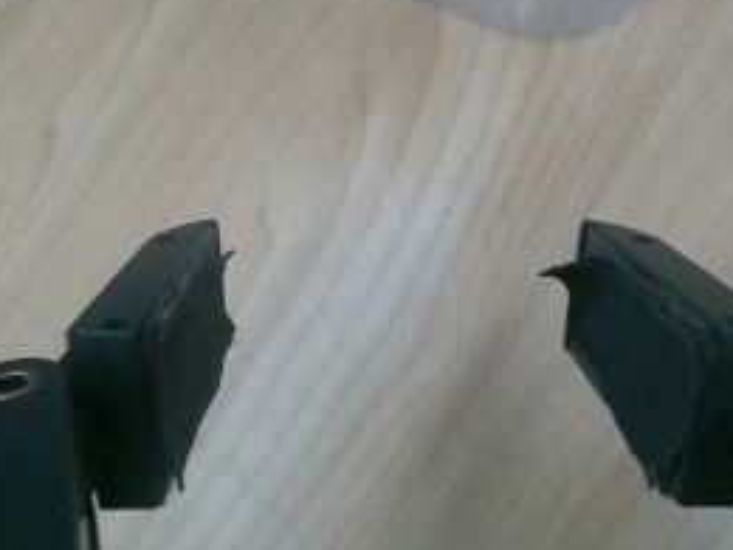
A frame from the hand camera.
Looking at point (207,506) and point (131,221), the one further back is point (131,221).
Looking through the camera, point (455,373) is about 15.2 cm away.
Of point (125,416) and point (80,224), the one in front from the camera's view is point (125,416).
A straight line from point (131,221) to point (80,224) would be 2.1 cm long.
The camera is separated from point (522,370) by 14.8 cm.
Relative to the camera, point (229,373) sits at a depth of 17.0 cm.
